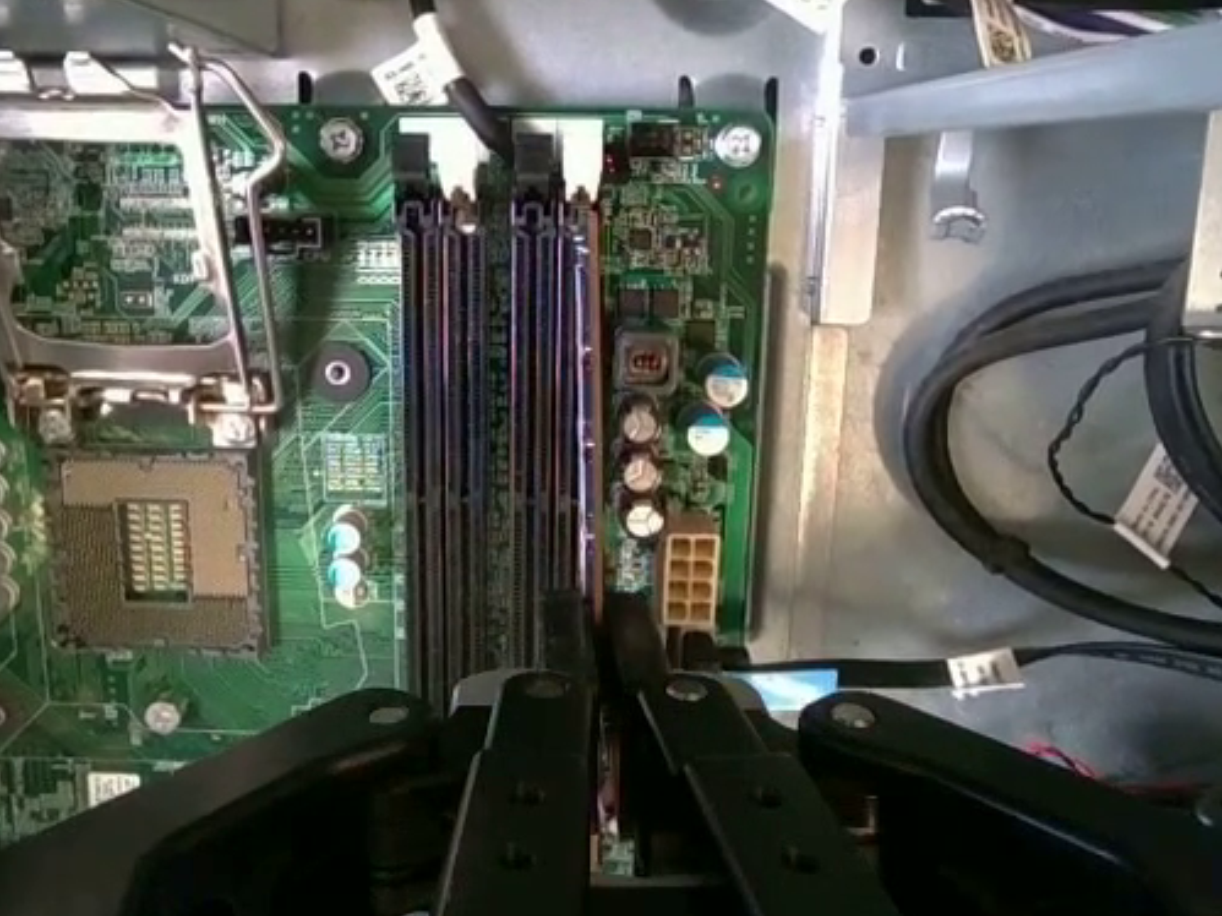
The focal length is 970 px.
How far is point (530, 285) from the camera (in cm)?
17.1
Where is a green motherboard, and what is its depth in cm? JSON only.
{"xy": [40, 248], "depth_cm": 18.0}
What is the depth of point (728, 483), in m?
0.187
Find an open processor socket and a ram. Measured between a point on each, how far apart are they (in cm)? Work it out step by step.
Open processor socket: pixel (148, 542), depth ≈ 19.2 cm
Ram: pixel (598, 495), depth ≈ 17.4 cm
Difference in the image plane ≈ 8.9 cm
Depth difference = 19.2 - 17.4 = 1.8 cm
Distance = √(difference in the image plane² + depth difference²) = √(8.9² + 1.8²) = 9.1 cm
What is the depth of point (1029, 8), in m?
0.161
